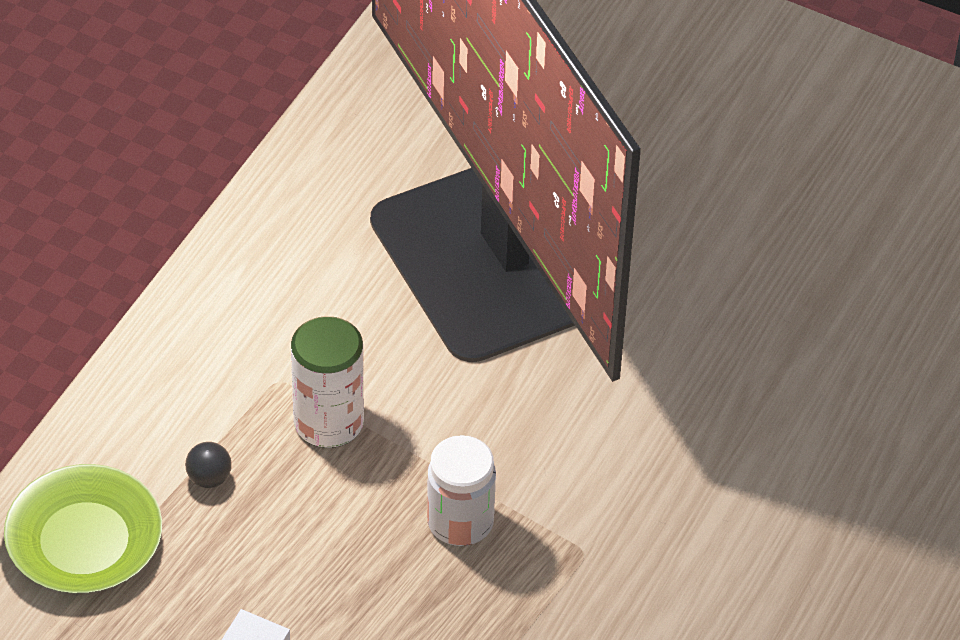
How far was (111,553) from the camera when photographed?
2986mm

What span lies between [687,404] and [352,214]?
397mm

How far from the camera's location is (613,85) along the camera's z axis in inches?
132.65

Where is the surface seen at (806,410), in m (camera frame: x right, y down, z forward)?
(0.309, 0.086, 3.112)

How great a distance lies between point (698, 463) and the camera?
307.0cm

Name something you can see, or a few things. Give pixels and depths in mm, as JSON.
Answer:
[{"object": "jar", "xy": [461, 491], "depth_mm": 2935}, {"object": "plate", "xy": [82, 528], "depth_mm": 3002}]

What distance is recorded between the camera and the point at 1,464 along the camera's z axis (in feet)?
13.29

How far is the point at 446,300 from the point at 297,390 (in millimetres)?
220

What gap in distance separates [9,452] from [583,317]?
49.92 inches

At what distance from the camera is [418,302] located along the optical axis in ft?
10.44

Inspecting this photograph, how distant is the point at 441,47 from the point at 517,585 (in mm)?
520

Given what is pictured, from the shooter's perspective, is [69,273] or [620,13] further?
[69,273]

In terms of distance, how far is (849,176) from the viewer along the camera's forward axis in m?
3.30

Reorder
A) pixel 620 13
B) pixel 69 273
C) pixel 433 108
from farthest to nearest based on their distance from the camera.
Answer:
1. pixel 69 273
2. pixel 620 13
3. pixel 433 108

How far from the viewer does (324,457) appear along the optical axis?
306.4 centimetres

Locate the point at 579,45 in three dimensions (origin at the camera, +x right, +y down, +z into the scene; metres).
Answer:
(0.103, -0.284, 3.404)

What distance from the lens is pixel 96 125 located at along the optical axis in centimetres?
440.7

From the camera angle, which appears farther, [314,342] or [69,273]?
[69,273]
